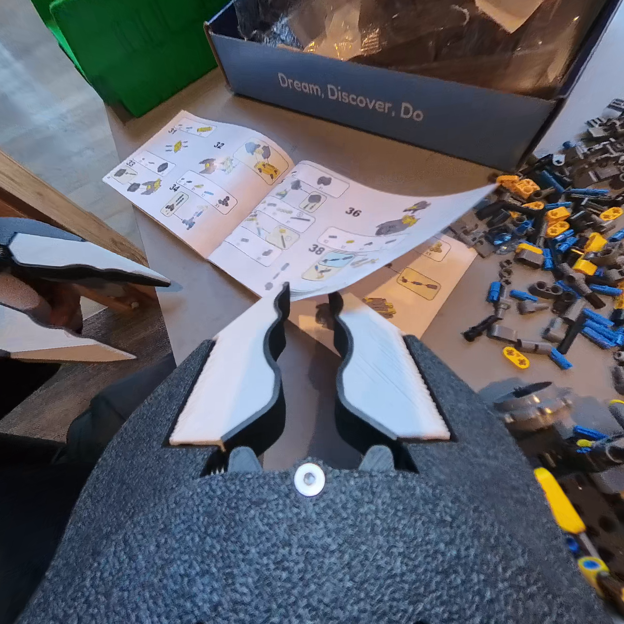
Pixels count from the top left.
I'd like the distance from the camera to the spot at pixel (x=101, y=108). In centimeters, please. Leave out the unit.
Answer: 167.4
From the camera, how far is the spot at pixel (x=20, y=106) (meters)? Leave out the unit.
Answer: 1.863
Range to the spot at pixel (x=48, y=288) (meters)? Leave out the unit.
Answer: 0.218
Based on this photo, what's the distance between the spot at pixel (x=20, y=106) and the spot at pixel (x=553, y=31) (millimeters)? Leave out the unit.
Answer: 3074
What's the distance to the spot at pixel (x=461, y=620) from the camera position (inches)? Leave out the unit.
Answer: 1.4
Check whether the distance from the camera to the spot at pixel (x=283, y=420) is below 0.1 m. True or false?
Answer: True.
